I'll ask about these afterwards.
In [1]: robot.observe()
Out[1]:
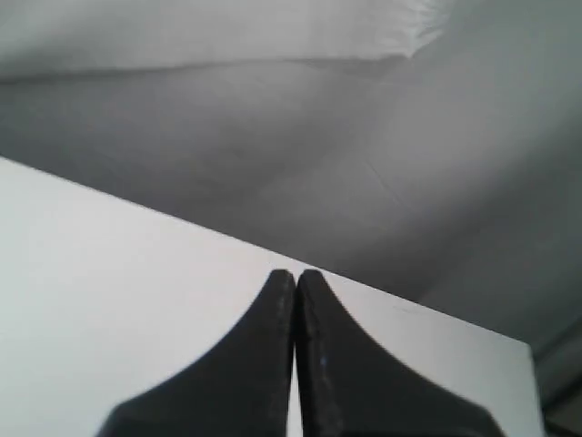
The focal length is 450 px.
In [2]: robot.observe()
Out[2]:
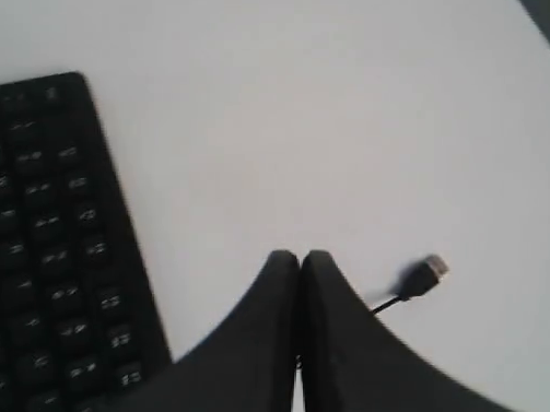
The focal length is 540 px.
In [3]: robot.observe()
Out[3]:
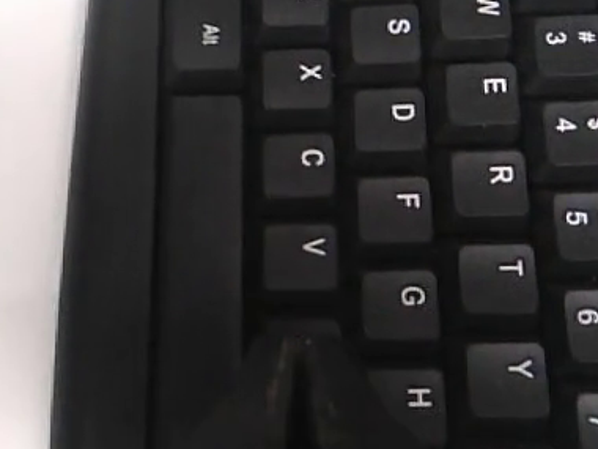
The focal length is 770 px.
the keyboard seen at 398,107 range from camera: 16.0cm
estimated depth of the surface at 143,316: 15.4cm
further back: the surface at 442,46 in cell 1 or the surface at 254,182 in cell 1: the surface at 254,182 in cell 1
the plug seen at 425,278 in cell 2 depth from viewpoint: 32.9cm
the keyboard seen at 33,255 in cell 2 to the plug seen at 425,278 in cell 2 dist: 21.9cm
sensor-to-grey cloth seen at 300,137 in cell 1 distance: 69.0cm
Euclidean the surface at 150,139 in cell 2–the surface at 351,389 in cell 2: 28.1cm
